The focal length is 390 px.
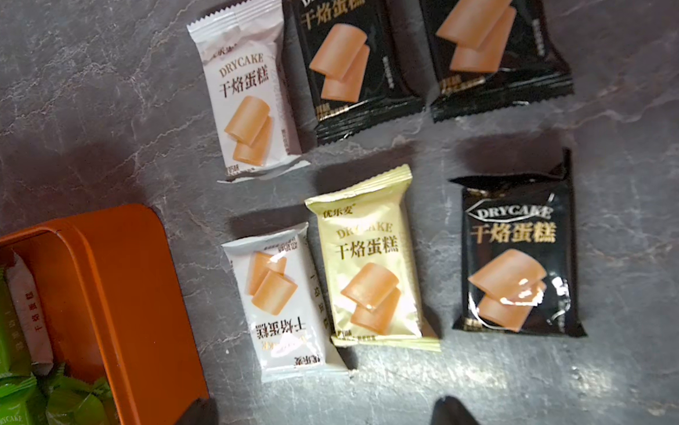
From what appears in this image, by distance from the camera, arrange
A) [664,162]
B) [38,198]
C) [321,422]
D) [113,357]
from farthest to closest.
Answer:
[38,198], [321,422], [113,357], [664,162]

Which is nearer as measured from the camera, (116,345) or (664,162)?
(664,162)

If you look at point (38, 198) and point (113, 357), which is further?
point (38, 198)

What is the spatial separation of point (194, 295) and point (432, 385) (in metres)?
0.151

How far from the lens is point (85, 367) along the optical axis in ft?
0.942

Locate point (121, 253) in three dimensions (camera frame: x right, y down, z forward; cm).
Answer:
(-12.8, 2.2, 22.2)

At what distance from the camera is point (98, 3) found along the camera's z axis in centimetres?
23.7

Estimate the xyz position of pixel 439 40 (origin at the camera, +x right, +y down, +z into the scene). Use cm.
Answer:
(4.2, -6.8, 16.6)

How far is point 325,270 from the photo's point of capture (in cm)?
21.5

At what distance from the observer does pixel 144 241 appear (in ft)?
0.777

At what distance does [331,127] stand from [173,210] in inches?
4.70

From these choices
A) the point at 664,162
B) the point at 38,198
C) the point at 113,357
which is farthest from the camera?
the point at 38,198

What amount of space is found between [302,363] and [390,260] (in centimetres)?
7.5

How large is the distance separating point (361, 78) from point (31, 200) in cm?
27.0

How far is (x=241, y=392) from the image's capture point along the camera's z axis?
248 mm

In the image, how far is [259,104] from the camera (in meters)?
0.195

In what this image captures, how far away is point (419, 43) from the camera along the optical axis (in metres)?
0.183

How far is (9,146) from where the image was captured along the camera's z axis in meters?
0.282

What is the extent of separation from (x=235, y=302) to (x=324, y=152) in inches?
4.10

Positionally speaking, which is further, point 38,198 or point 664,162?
point 38,198

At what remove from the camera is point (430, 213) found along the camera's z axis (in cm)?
19.4

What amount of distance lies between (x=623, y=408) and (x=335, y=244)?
14.4cm

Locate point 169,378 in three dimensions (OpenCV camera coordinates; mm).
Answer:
(-103, 93, 233)
